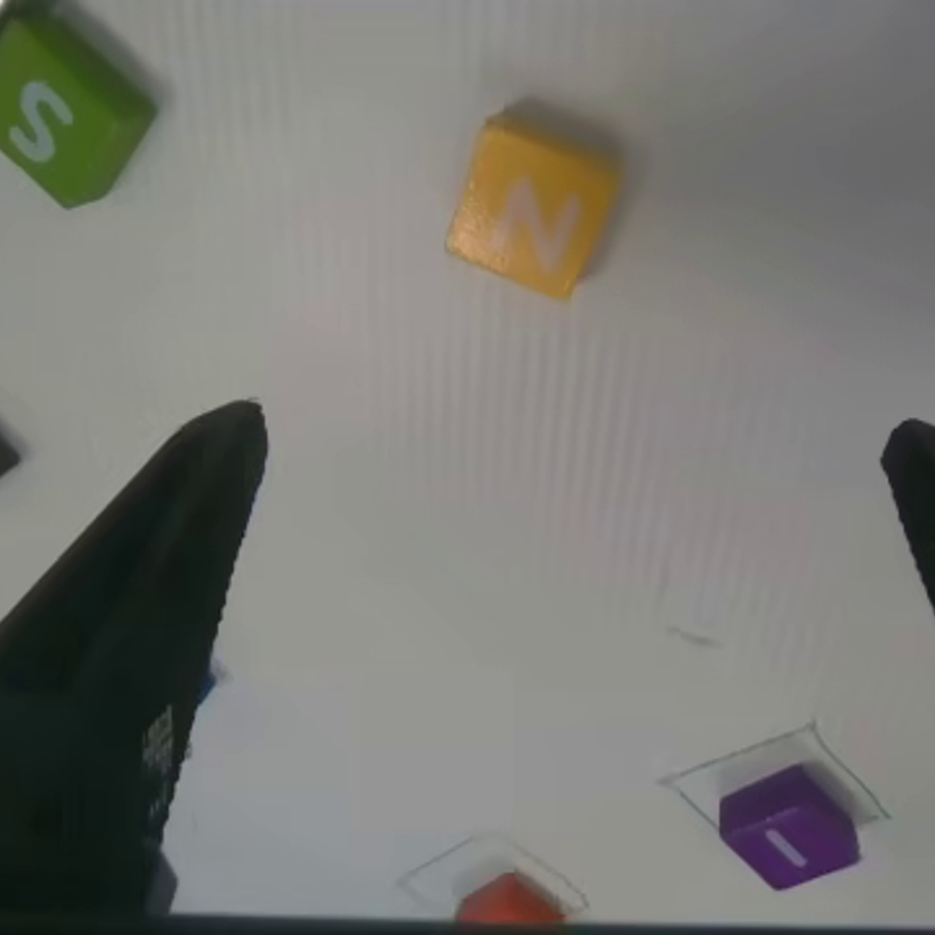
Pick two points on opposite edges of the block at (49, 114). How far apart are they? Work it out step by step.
Physical span ≈ 3.2 cm
Edges: (10, 159), (102, 57)
Span in pixels = √((102 - 10)² + (159 - 57)²) = 137 px
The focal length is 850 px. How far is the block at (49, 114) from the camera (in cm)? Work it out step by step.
Distance = focal length × physical span / span in pixels = 850 × 3.2 / 137 = 19.9 cm
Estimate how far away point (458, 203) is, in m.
0.179
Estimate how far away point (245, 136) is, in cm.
19.6
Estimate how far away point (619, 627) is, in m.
0.242
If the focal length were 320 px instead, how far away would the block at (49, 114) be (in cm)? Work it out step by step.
Distance = focal length × physical span / span in pixels = 320 × 3.2 / 137 = 7.5 cm
